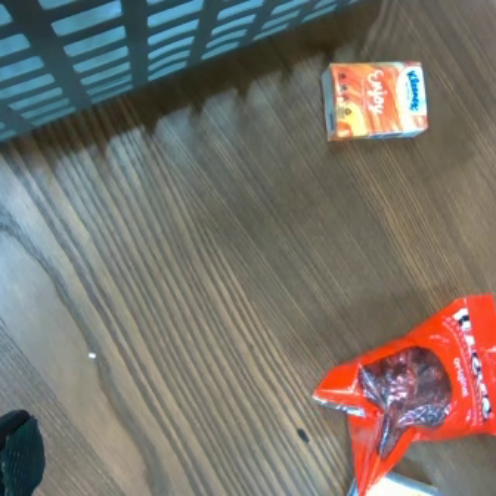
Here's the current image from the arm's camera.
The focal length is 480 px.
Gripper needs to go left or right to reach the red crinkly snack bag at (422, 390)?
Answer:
right
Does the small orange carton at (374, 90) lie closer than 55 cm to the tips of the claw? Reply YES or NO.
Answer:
YES.
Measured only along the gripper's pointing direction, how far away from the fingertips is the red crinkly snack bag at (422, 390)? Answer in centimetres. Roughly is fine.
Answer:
20
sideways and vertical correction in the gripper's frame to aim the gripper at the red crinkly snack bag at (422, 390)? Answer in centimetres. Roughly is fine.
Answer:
10 right and 16 down
